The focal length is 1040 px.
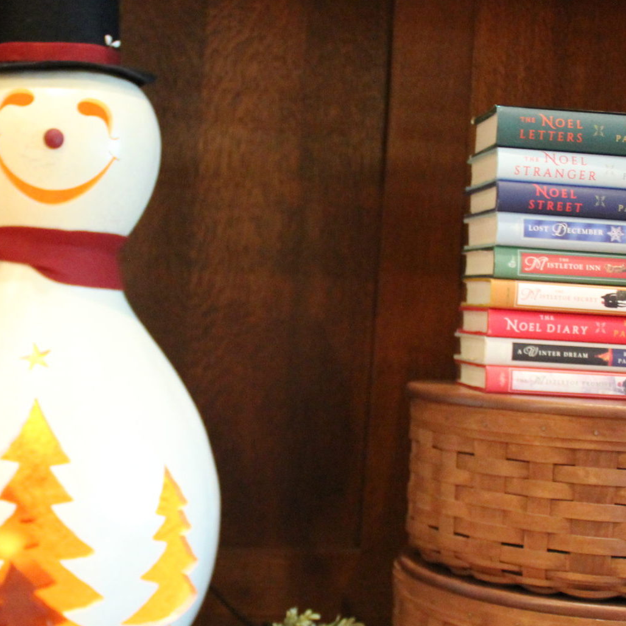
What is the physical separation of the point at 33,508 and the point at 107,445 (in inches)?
2.9

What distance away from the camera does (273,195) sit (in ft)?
3.79

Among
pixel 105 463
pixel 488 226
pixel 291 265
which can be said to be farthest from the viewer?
pixel 291 265

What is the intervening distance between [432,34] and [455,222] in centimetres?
21

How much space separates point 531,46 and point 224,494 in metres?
0.62

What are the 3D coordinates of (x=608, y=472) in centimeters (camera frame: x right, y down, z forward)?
(24, 13, 86)

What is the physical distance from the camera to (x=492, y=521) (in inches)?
35.1

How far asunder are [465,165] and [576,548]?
48cm

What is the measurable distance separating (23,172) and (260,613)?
568 mm

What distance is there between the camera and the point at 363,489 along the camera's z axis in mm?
1168

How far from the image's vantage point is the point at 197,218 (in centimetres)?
114

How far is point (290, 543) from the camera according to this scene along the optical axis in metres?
1.17

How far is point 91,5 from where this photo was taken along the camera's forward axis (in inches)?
34.8

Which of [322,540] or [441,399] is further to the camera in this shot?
[322,540]

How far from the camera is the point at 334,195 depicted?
3.83 feet

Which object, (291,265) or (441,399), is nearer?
(441,399)

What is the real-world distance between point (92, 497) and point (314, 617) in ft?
0.78

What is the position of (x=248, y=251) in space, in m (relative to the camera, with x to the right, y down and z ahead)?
(-0.07, -0.07, 1.15)

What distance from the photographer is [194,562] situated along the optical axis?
0.87 m

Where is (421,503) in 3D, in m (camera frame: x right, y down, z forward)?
(0.10, 0.18, 0.96)

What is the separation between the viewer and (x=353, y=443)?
1.17 metres

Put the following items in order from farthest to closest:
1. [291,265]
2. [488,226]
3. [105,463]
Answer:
[291,265] > [488,226] > [105,463]

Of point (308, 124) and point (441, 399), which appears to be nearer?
point (441, 399)
